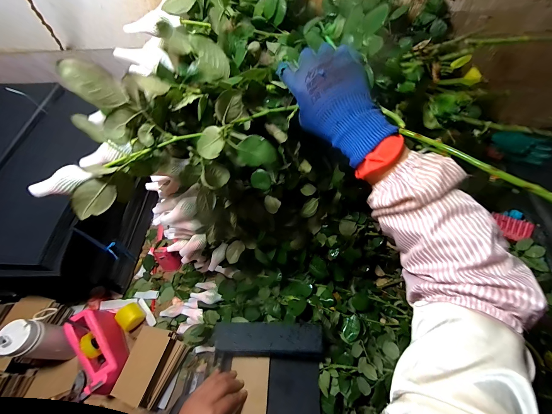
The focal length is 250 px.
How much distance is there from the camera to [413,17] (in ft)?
2.065

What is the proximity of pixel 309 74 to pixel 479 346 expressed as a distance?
33.1 cm

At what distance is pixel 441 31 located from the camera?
0.597 meters

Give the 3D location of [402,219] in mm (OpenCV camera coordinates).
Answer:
(148, 15, 297)

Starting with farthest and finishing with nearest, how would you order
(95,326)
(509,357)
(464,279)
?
1. (95,326)
2. (464,279)
3. (509,357)

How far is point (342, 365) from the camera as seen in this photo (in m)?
0.542

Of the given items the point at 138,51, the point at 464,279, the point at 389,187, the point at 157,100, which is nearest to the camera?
the point at 464,279

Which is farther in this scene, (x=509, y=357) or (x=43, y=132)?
(x=43, y=132)

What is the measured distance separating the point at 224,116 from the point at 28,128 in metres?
0.717

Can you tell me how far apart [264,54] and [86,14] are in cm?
60.1

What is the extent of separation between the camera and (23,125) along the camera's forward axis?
672mm

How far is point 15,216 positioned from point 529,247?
1388mm

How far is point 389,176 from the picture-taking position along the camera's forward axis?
297 millimetres

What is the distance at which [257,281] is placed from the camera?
0.671 m

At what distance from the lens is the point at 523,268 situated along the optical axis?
26.4 centimetres

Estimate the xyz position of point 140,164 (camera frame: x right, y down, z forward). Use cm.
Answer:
(-17.7, -5.5, 33.0)

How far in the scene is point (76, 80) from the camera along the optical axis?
0.261 meters

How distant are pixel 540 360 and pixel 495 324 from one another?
0.671 m

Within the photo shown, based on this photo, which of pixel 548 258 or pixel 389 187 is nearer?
pixel 389 187

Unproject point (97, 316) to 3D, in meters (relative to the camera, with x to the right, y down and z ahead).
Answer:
(-0.463, 0.286, 0.658)

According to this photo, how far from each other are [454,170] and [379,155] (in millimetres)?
78

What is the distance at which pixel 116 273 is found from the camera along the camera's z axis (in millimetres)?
715

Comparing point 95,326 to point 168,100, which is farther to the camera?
point 95,326
